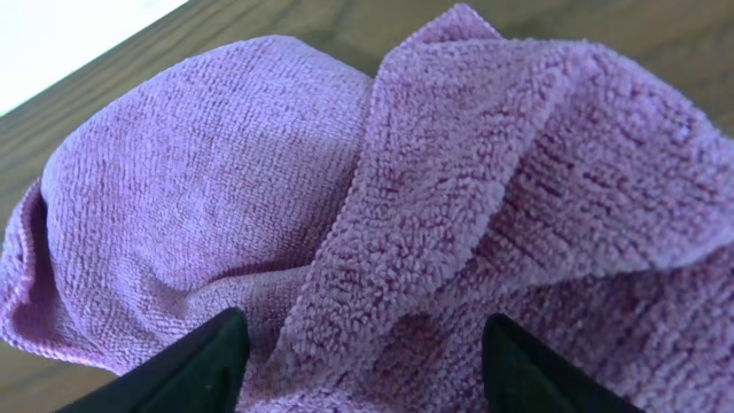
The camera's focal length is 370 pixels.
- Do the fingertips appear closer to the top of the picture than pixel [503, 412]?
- Yep.
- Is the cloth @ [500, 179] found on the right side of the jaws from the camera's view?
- yep
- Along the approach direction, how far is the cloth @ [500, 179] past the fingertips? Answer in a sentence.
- Ignoring sideways offset, the cloth @ [500, 179] is ahead of the fingertips along the gripper's pointing direction by 0.2 in.
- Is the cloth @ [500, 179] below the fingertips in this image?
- Nope.
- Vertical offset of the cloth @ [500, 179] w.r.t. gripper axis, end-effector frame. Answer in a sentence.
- To bring the jaws onto the cloth @ [500, 179] vertically in the wrist view, the gripper should travel 1.7 in up.
